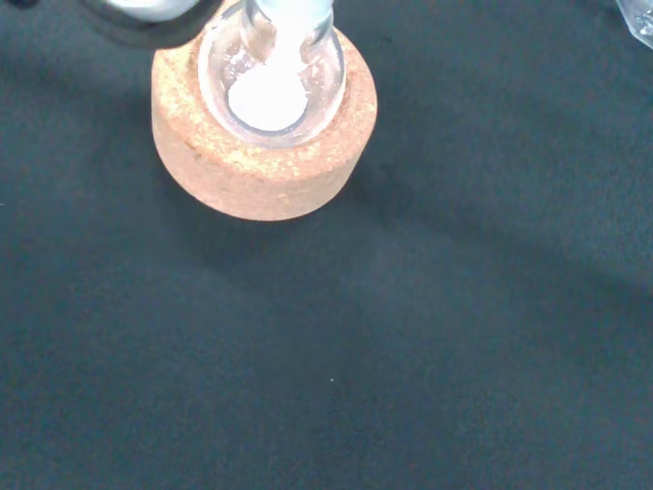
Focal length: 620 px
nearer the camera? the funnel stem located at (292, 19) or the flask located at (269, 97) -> the funnel stem
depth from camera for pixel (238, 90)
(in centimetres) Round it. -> 21 centimetres
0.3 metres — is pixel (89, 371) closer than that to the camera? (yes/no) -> yes
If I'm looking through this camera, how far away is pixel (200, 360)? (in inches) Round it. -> 8 inches
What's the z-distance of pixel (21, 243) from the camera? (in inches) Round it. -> 8 inches
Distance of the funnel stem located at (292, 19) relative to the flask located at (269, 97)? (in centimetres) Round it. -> 3 centimetres
